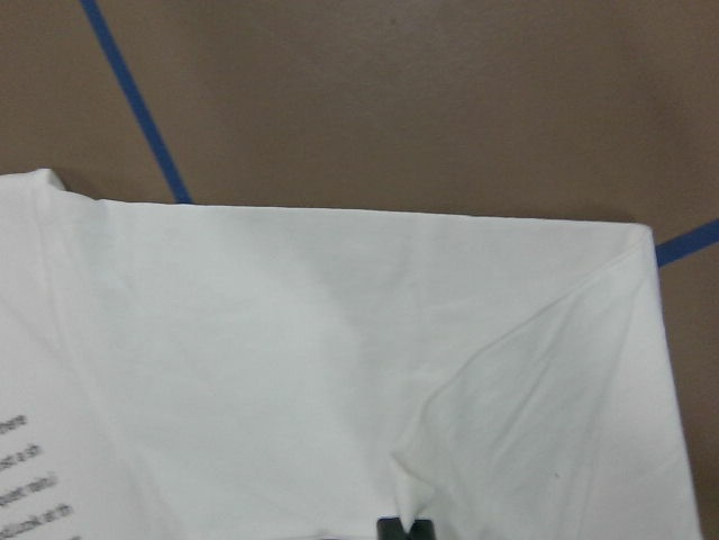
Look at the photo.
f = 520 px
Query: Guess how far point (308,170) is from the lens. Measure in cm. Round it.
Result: 29 cm
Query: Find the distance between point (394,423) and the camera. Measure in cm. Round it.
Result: 29 cm
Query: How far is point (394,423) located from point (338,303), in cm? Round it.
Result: 7 cm
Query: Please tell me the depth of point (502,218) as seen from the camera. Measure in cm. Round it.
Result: 26 cm
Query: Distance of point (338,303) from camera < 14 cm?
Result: no
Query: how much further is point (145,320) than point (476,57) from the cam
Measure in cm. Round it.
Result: 6 cm
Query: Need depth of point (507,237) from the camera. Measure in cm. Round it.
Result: 27 cm
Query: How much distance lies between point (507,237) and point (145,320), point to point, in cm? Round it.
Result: 22 cm
